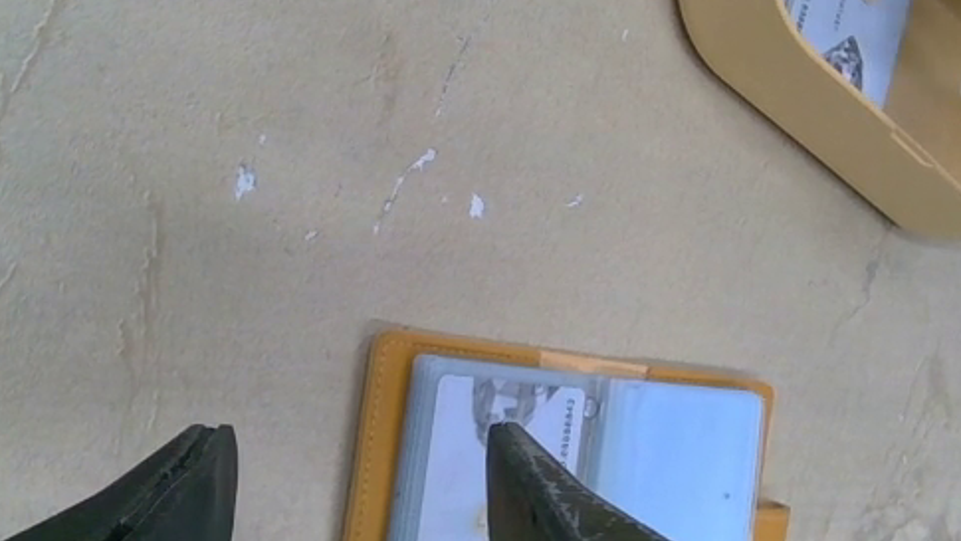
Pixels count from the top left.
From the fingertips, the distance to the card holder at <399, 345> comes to 4 in.
